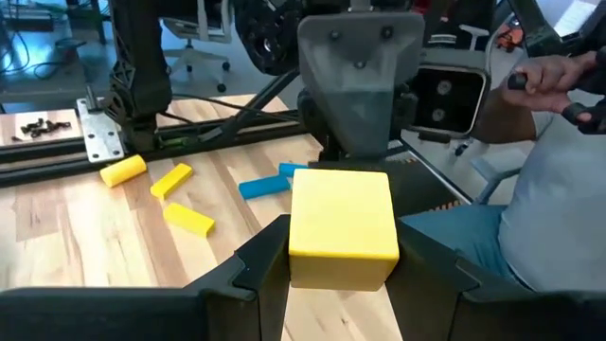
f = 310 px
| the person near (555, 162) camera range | 67.2 centimetres |
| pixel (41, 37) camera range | 213.9 centimetres |
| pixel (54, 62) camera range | 194.9 centimetres |
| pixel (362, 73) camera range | 13.8 centimetres |
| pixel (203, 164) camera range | 58.1 centimetres |
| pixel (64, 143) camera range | 50.2 centimetres |
